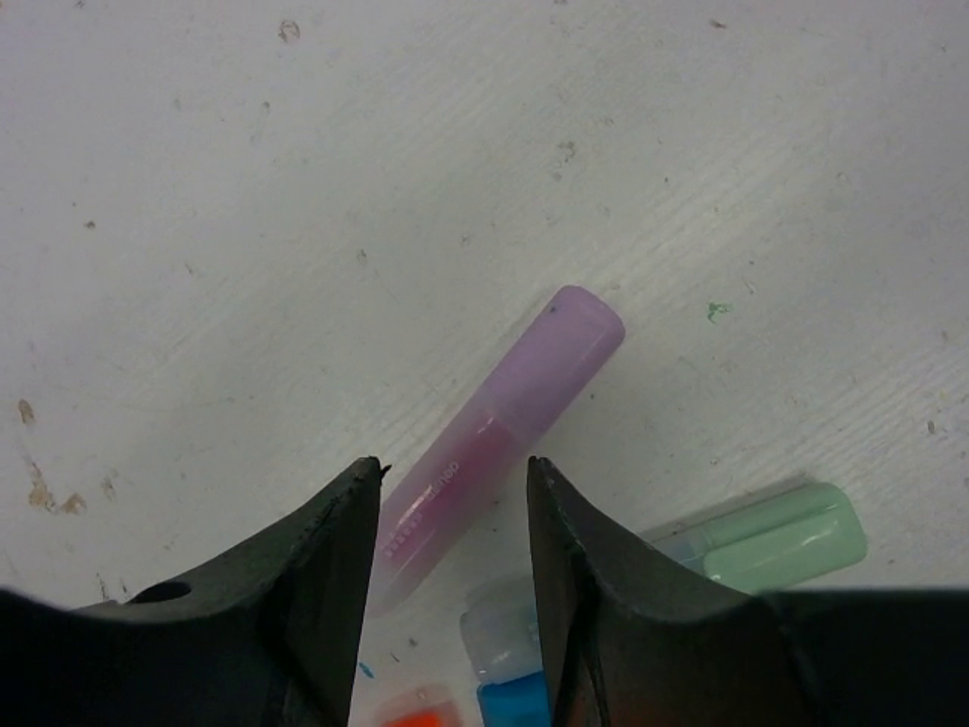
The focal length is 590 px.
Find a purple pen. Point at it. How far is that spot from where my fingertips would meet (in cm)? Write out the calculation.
Where the fingertips would meet: pixel (461, 465), depth ≈ 14.8 cm
Purple pen: pixel (577, 332), depth ≈ 17.9 cm
Forward = object depth - fingertip depth = 17.9 - 14.8 = 3.1 cm
Right of the fingertips ≈ 3.3 cm
Down from the fingertips ≈ -3.5 cm
Distance = sqrt(forward^2 + right^2 + down^2) = sqrt(3.1^2 + 3.3^2 + (-3.5)^2) = 5.7 cm
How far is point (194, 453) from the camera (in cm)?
19.9
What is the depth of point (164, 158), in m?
0.204
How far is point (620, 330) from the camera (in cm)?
18.1
